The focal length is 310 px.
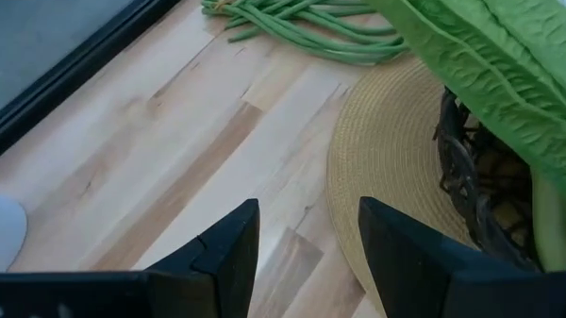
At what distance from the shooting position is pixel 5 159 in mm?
351

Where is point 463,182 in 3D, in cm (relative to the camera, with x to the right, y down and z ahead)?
(10.9, 1.4, 18.4)

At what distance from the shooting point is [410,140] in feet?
0.988

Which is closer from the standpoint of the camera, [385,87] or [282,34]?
[385,87]

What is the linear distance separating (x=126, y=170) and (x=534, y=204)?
365 millimetres

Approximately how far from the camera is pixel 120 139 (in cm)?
34.4

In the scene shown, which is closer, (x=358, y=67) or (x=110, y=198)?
(x=110, y=198)

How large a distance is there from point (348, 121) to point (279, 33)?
0.143 m

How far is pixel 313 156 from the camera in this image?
30.7 cm

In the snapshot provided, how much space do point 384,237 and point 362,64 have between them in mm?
302

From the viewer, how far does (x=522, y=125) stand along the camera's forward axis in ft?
0.569

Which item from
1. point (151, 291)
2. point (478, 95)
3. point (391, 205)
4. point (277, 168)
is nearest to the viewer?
point (151, 291)

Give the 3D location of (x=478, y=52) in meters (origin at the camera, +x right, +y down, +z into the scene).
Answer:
(0.107, -0.058, 0.167)

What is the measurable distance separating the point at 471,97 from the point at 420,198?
0.119 meters

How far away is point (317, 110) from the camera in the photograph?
33.0 cm

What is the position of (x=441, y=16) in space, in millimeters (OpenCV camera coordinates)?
(88, -79, 169)

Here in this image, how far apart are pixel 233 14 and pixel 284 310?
0.355m

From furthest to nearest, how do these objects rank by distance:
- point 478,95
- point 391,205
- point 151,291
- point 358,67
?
point 358,67 > point 391,205 > point 478,95 > point 151,291

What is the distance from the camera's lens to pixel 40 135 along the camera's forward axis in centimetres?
36.0

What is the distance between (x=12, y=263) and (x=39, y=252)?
27mm

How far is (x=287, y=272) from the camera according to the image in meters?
0.262

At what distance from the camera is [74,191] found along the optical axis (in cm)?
32.2
